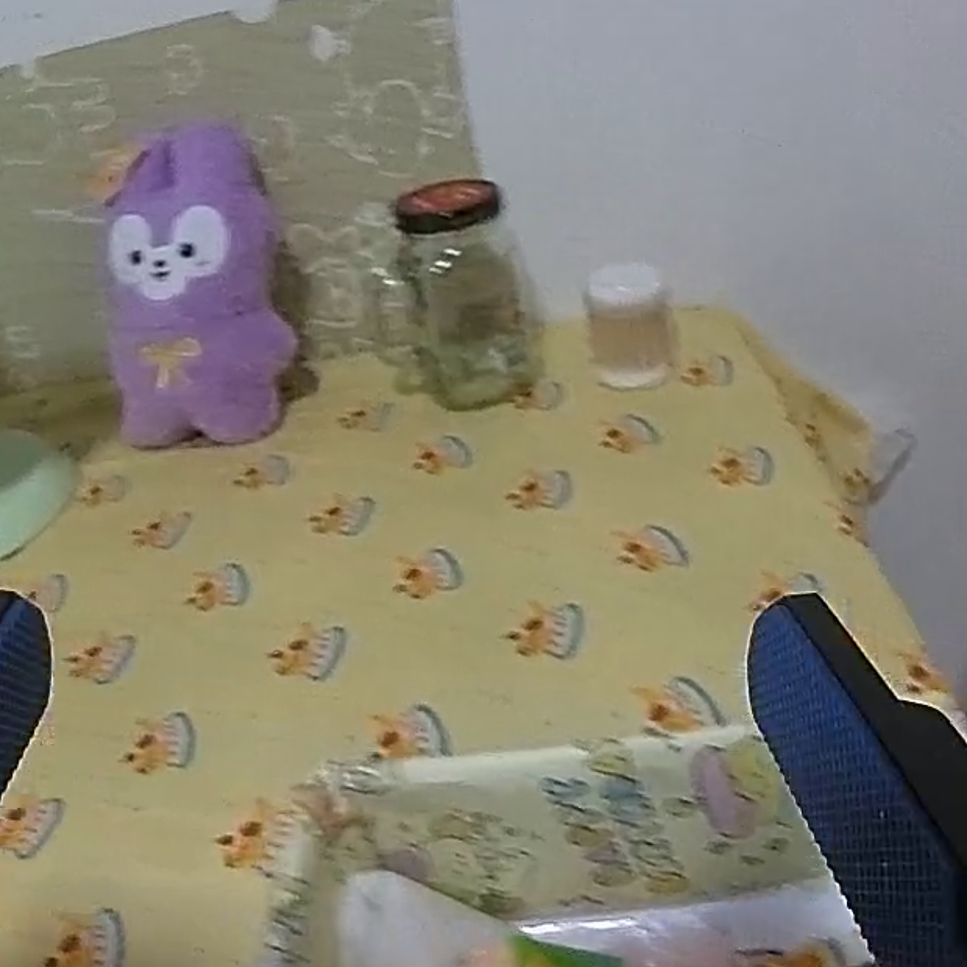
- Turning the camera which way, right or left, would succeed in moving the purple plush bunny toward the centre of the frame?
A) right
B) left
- B
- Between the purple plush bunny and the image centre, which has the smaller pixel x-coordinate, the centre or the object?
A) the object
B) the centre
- A
